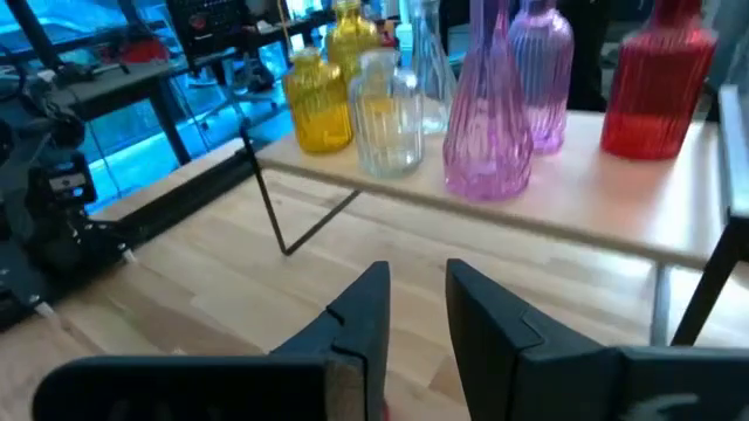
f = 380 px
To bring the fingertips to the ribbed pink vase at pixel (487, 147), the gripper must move 6 cm right, 0 cm up and 17 cm forward.
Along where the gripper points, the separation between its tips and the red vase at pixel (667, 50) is 18 cm.
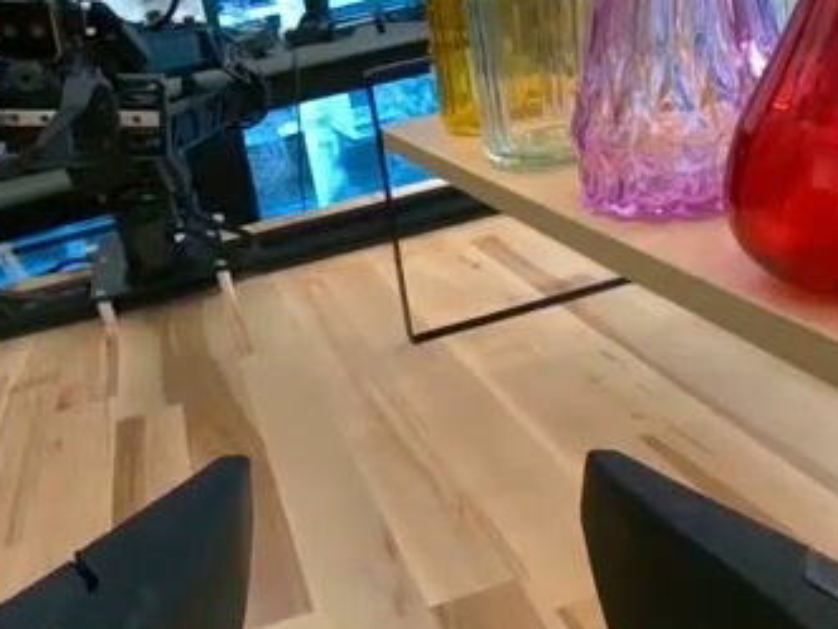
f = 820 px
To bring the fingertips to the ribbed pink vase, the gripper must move 9 cm right, 6 cm up and 16 cm forward.
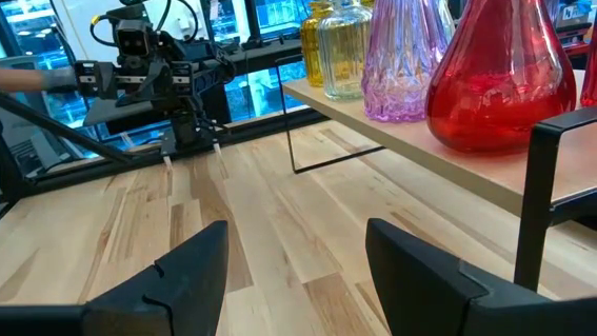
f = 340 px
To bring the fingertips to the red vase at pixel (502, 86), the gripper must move 11 cm right, 4 cm up and 8 cm forward.
